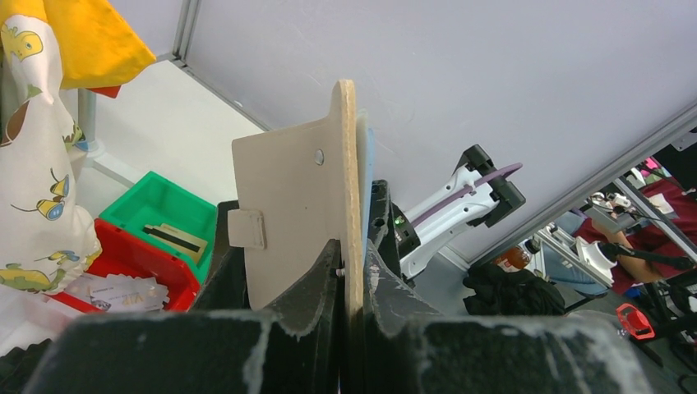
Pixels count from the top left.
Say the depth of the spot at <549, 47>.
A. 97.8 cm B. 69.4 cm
B. 69.4 cm
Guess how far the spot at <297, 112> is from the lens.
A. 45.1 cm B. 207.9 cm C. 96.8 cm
C. 96.8 cm
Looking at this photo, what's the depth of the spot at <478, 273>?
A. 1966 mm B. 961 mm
B. 961 mm
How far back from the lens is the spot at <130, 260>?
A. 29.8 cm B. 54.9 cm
B. 54.9 cm
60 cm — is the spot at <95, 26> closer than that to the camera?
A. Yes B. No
A. Yes
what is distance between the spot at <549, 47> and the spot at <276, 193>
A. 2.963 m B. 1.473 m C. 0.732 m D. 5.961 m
C. 0.732 m
